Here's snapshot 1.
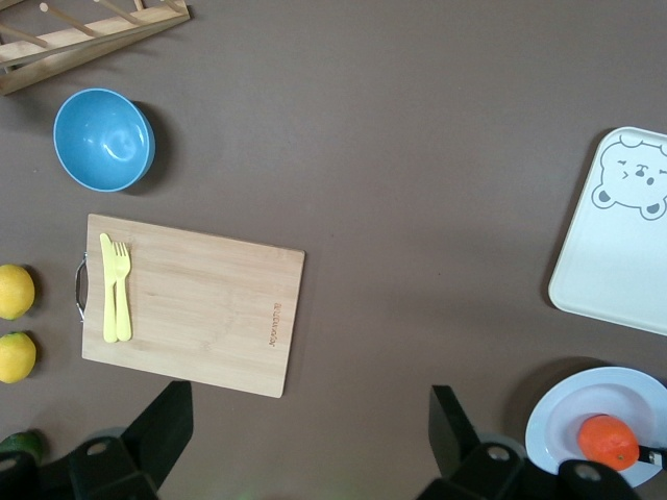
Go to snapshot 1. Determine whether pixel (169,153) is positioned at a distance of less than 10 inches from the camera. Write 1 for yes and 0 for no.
0
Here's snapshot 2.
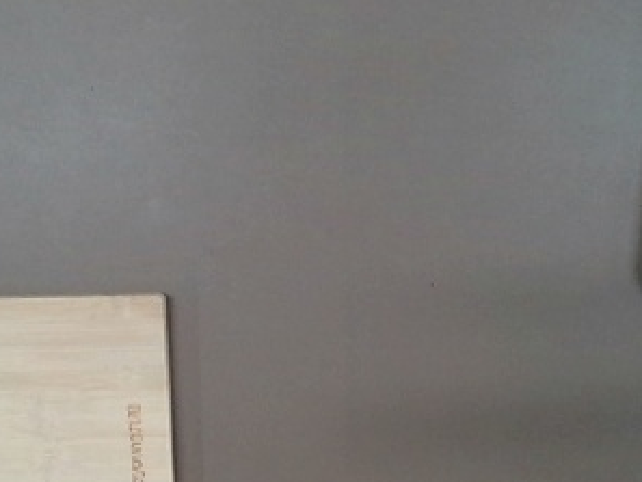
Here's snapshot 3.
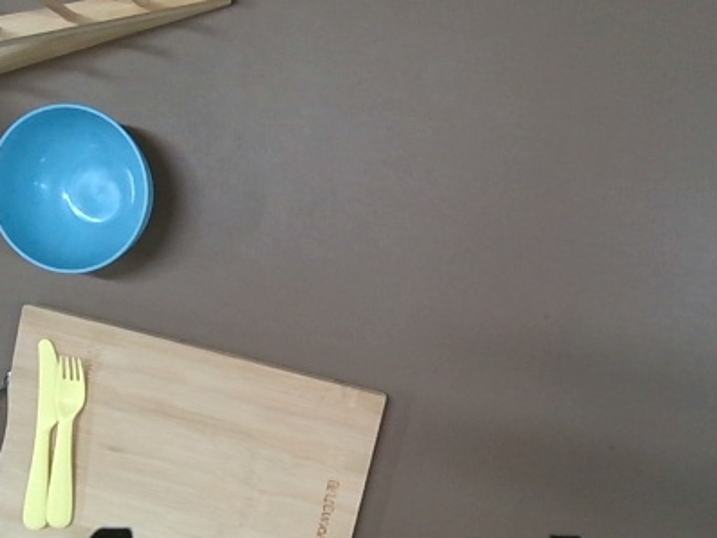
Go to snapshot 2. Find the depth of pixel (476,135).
25 inches
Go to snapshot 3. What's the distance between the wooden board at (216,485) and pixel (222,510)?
1 inch
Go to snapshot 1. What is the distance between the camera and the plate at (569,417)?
24 inches
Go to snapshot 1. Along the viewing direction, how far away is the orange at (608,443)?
23 inches
